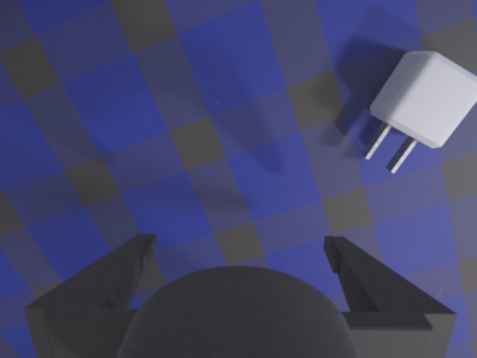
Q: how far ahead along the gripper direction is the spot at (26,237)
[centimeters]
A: Around 3.2 centimeters to go.
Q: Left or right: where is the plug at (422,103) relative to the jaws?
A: Right, no doubt.
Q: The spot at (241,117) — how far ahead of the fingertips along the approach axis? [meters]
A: Estimated 0.028 meters.
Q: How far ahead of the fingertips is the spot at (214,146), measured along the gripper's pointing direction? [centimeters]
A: Roughly 2.9 centimeters ahead of the tips.
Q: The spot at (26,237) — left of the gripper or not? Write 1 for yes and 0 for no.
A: 1
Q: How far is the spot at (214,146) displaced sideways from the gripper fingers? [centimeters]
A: Should be 1.2 centimeters to the left.
